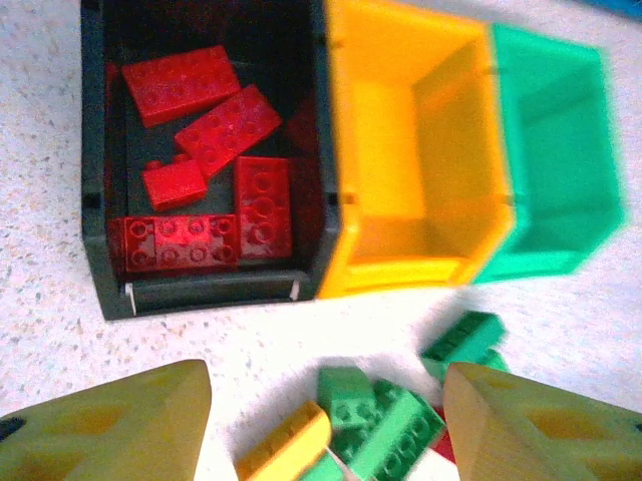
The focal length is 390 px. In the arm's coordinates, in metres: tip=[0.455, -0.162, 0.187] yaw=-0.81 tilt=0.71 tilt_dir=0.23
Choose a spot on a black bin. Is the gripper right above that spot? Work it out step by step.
Black bin: pixel (95, 200)
Spot straight below the gripper: (219, 321)
Gap right in the picture: about -0.065 m
Gap up in the picture: about 0.059 m
Picture right, in the arm's axes = (cos(yaw), sin(yaw)) = (cos(-0.81), sin(-0.81)) = (0.689, -0.724)
Picture up, in the arm's axes = (-sin(yaw), cos(yaw)) = (0.724, 0.689)
Move = gap right * picture right + gap up * picture up = -0.065 * (0.689, -0.724) + 0.059 * (0.724, 0.689) = (-0.002, 0.088) m
Target = tip + move = (0.455, -0.162) + (-0.002, 0.088) = (0.453, -0.074) m
Length of the move = sqrt((-0.002)^2 + 0.088^2) = 0.088 m
Lined up (within 0.02 m)? 0.088 >= 0.02, so no
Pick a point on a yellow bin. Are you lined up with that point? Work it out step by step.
Yellow bin: pixel (401, 149)
Spot straight below the gripper: (219, 321)
Gap right in the picture: about 0.139 m
Gap up in the picture: about 0.134 m
Picture right, in the arm's axes = (cos(yaw), sin(yaw)) = (cos(-0.81), sin(-0.81)) = (0.689, -0.724)
Picture up, in the arm's axes = (-sin(yaw), cos(yaw)) = (0.724, 0.689)
Move = gap right * picture right + gap up * picture up = 0.139 * (0.689, -0.724) + 0.134 * (0.724, 0.689) = (0.193, -0.008) m
Target = tip + move = (0.455, -0.162) + (0.193, -0.008) = (0.648, -0.170) m
Length of the move = sqrt(0.193^2 + (-0.008)^2) = 0.193 m
Lined up (within 0.02 m)? 0.193 >= 0.02, so no
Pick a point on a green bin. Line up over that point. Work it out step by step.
Green bin: pixel (552, 149)
Spot straight below the gripper: (219, 321)
Gap right in the picture: about 0.277 m
Gap up in the picture: about 0.145 m
Picture right, in the arm's axes = (cos(yaw), sin(yaw)) = (cos(-0.81), sin(-0.81)) = (0.689, -0.724)
Picture up, in the arm's axes = (-sin(yaw), cos(yaw)) = (0.724, 0.689)
Move = gap right * picture right + gap up * picture up = 0.277 * (0.689, -0.724) + 0.145 * (0.724, 0.689) = (0.296, -0.101) m
Target = tip + move = (0.455, -0.162) + (0.296, -0.101) = (0.751, -0.263) m
Length of the move = sqrt(0.296^2 + (-0.101)^2) = 0.313 m
Already lined up (within 0.02 m)? 0.313 >= 0.02, so no
